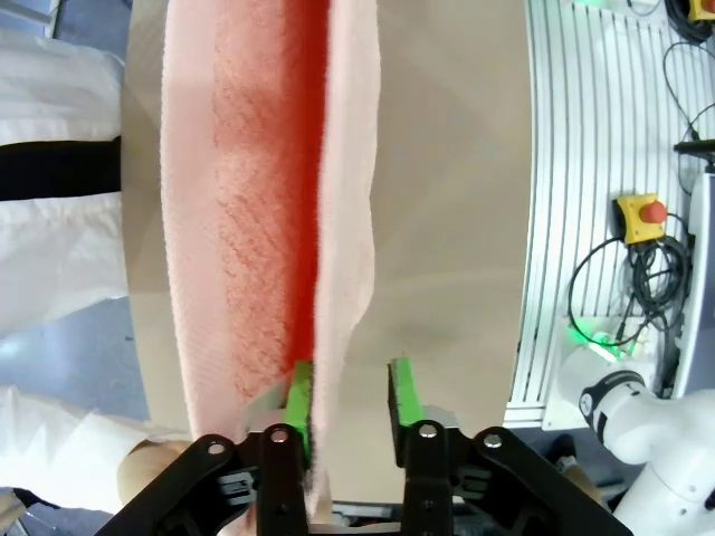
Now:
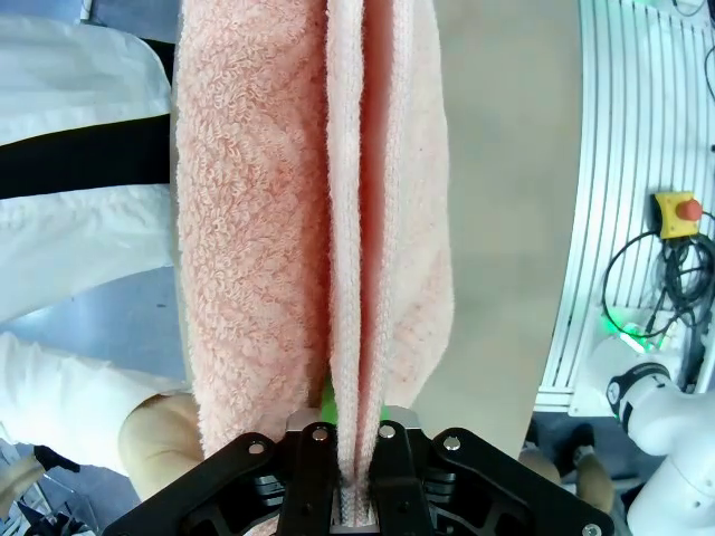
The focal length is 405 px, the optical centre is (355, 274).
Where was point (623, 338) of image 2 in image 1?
[593, 348]
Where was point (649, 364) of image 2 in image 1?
[622, 372]
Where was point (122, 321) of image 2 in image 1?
[91, 355]
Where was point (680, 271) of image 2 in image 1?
[648, 276]
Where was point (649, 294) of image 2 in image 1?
[617, 301]
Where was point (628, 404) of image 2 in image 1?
[602, 415]
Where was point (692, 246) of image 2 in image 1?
[658, 249]
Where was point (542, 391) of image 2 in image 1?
[511, 407]
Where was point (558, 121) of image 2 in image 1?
[509, 131]
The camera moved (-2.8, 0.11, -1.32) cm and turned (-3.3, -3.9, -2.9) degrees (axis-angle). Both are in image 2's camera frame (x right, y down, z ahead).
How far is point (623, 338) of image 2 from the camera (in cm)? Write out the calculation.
Match in image 1: (593, 348)
Lens distortion: too large to triangulate
Estimated depth ≈ 63.2 cm
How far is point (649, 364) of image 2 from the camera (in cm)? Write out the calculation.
Match in image 1: (622, 372)
Lens distortion: too large to triangulate
Estimated depth ≈ 54.9 cm
